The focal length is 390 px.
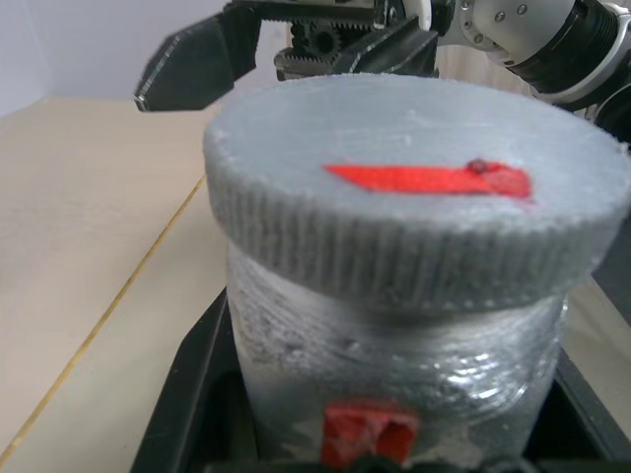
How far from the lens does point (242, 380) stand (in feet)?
0.21

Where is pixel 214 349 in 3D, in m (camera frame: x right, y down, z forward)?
(-0.017, 0.019, 0.065)

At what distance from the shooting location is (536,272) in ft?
0.17

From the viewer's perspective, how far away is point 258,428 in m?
0.06

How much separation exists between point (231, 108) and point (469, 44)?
213 millimetres

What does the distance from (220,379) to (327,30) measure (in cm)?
13.3

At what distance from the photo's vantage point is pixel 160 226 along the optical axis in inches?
14.96

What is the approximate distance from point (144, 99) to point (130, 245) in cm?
27.9

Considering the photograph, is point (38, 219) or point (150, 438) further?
point (38, 219)

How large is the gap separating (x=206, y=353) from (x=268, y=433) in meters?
0.02

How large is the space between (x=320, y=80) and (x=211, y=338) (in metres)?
0.05

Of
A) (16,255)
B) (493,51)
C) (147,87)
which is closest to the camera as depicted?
(147,87)

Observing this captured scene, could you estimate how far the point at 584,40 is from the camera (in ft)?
0.73

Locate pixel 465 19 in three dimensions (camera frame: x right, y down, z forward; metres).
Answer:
(0.084, -0.123, 0.215)

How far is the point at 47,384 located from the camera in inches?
9.49

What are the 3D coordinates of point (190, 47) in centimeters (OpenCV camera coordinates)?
(-4.0, -6.1, 12.2)

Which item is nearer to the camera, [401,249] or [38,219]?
[401,249]

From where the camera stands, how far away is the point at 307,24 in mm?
148

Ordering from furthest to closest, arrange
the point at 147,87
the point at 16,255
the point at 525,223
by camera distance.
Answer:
the point at 16,255
the point at 147,87
the point at 525,223

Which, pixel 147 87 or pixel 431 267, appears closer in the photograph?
pixel 431 267

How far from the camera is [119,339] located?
0.27 m

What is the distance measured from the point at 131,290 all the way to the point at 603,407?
12.45 inches

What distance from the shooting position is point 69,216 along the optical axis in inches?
15.56
